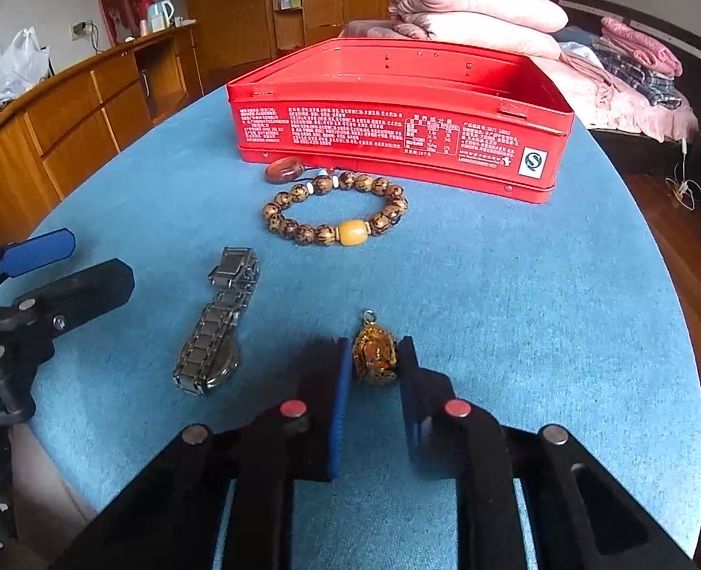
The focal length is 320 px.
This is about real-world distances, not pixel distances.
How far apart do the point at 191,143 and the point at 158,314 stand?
228 mm

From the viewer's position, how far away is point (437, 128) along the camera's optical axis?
6.84 inches

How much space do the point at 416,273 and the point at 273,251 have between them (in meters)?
0.077

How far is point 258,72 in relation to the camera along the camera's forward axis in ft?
0.745

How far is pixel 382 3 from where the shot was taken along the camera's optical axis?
7.675 feet

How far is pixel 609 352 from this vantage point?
0.114m

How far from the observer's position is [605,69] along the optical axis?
0.970 meters

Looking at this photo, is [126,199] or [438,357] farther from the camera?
[126,199]

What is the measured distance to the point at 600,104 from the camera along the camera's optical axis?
0.829 m

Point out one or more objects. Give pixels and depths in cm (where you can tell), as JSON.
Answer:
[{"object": "brown ring", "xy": [284, 168]}, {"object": "wooden bead bracelet", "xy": [335, 212]}, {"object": "metal watch", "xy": [218, 325], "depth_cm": 13.5}, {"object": "golden pendant", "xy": [374, 351], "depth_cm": 12.0}, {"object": "open red tin box", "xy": [401, 125], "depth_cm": 18.0}, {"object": "blue cloth", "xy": [530, 294], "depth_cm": 14.0}]

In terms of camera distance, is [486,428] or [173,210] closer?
[486,428]

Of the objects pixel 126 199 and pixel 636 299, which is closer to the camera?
pixel 636 299

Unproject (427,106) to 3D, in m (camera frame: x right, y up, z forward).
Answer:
(0.044, 0.104, 0.164)

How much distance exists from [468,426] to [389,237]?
0.403ft

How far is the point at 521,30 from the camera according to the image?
81.7 cm

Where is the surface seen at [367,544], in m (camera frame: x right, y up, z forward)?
(0.004, -0.087, 0.082)

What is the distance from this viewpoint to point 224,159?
0.253 m

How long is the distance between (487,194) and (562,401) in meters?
0.141
